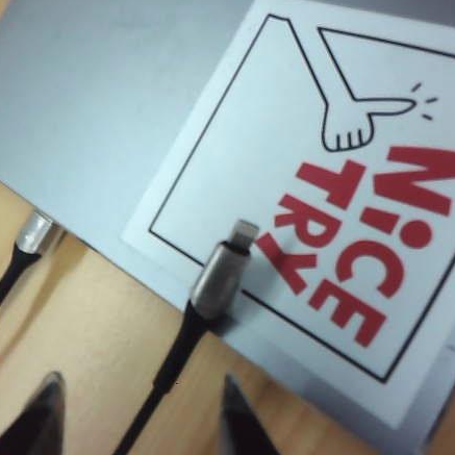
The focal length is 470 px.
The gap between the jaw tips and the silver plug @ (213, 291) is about 33 mm.
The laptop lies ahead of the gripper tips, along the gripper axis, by 92 mm.
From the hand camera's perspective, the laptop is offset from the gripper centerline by 33 mm up.
